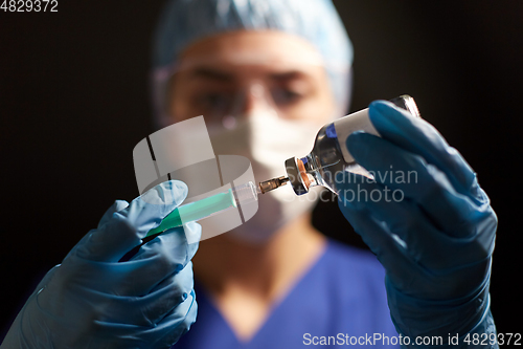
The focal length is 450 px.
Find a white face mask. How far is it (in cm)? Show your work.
Pixel: (268, 165)
Opposite edges: (264, 110), (272, 235)
Size in pixels = sqrt((272 - 264)^2 + (235 - 110)^2) = 125 px
True size ≈ 12.3 cm
Depth = focal length * true size / size in pixels = 450 * 12.3 / 125 = 44.3 cm
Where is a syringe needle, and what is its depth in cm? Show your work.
Pixel: (272, 184)
Opposite edges: (257, 191), (288, 178)
Size in pixels = sqrt((288 - 257)^2 + (191 - 178)^2) = 34 px
True size ≈ 2.2 cm
Depth = focal length * true size / size in pixels = 450 * 2.2 / 34 = 29.1 cm
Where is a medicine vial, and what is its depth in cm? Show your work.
Pixel: (336, 151)
Opposite edges: (291, 184), (409, 95)
Size in pixels = sqrt((409 - 291)^2 + (184 - 95)^2) = 148 px
True size ≈ 9.6 cm
Depth = focal length * true size / size in pixels = 450 * 9.6 / 148 = 29.2 cm
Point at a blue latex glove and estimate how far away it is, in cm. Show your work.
Pixel: (423, 226)
Opposite edges: (377, 101), (464, 346)
Size in pixels = sqrt((464 - 377)^2 + (346 - 101)^2) = 260 px
True size ≈ 16.0 cm
Depth = focal length * true size / size in pixels = 450 * 16.0 / 260 = 27.7 cm
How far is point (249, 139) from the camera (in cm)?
43.3
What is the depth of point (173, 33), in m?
0.489
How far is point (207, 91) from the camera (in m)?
0.459
